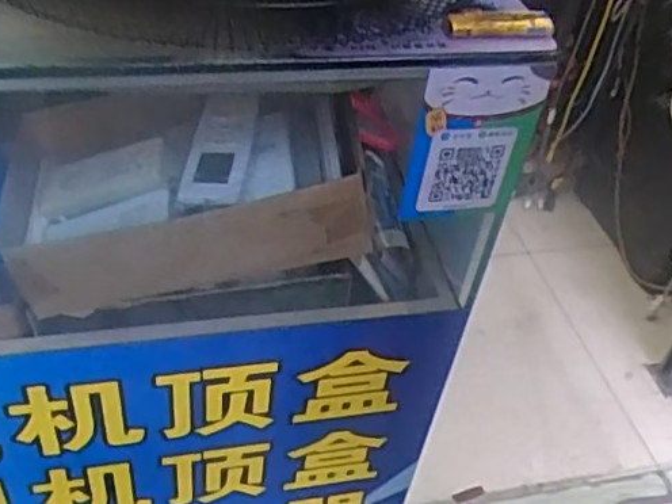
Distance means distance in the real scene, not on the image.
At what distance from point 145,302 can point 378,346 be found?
0.794 feet

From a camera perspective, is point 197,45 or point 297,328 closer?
point 197,45

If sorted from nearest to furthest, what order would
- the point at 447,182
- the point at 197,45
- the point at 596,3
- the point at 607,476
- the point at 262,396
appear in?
the point at 197,45 → the point at 447,182 → the point at 262,396 → the point at 607,476 → the point at 596,3

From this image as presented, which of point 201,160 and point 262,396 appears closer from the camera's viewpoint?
point 201,160

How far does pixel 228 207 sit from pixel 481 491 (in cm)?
92.1

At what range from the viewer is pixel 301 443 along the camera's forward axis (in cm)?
89.9

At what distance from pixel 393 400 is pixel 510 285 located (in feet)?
3.38

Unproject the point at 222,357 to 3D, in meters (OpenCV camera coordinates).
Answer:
(-0.110, 0.102, 0.752)

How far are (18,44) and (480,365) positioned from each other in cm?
122.0

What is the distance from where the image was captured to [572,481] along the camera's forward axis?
1.39m

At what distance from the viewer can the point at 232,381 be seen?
2.579 feet

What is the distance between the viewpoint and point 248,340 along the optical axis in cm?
74.5

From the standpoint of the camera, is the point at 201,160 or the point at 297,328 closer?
the point at 201,160

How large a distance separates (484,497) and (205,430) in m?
0.68

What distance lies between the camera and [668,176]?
1790 mm

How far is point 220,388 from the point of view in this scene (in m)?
0.79

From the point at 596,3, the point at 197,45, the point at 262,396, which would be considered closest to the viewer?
the point at 197,45

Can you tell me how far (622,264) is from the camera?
194.1 cm

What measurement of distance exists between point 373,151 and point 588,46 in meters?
1.12

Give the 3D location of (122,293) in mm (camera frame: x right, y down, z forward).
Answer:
(-193, 37, 694)

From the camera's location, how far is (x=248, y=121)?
700mm

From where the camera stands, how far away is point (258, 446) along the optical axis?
2.909 ft

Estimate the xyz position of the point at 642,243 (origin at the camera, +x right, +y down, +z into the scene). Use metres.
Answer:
(0.730, -0.021, 1.855)
